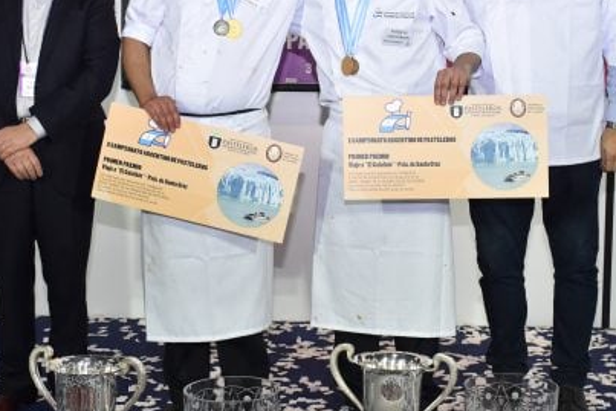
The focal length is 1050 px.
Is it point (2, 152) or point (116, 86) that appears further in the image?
point (116, 86)

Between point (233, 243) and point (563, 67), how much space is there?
1006mm

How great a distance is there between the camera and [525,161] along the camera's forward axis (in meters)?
2.61

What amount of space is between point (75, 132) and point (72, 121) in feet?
0.23

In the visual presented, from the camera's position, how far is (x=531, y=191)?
262cm

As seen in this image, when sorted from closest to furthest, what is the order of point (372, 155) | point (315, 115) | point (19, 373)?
1. point (372, 155)
2. point (19, 373)
3. point (315, 115)

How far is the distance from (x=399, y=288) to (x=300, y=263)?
4.59ft

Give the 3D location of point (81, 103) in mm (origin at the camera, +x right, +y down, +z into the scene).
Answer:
(-626, -285, 2938)

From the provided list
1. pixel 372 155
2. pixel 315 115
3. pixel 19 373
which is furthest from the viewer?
pixel 315 115

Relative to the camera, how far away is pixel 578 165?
112 inches

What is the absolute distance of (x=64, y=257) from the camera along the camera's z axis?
3043 millimetres

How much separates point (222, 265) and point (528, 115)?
883 millimetres

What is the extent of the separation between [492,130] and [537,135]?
0.37 ft

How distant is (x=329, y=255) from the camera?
9.37 feet

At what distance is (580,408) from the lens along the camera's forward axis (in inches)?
114

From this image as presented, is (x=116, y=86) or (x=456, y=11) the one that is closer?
(x=456, y=11)

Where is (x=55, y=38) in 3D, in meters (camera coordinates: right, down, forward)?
(-0.71, -0.47, 2.97)

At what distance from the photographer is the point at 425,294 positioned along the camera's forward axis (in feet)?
9.24

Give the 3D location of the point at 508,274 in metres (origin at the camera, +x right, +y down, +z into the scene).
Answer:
(0.56, 0.19, 2.92)

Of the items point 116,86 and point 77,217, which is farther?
point 116,86

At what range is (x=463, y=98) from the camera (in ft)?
8.50

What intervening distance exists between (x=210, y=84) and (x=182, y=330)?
2.15 feet

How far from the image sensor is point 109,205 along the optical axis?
4.27 metres
